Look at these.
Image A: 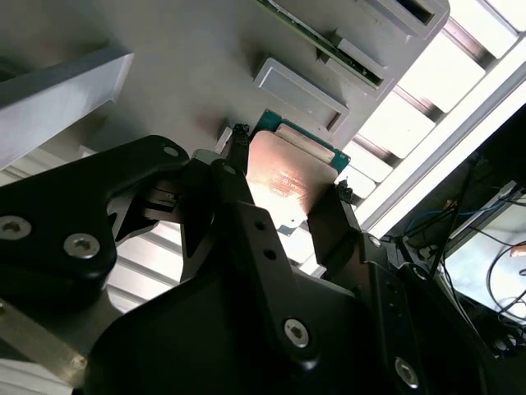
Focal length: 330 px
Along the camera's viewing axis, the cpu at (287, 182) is 15 cm out.
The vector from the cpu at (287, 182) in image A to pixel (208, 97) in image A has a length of 9 cm.
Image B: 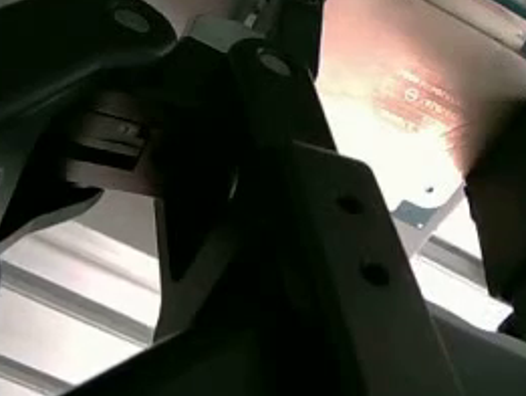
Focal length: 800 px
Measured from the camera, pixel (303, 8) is 13 cm away.
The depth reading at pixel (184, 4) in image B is 19 cm.
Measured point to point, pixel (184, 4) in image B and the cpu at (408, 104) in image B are 7 cm apart.
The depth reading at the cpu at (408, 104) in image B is 14 cm.
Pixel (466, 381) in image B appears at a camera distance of 8 cm.
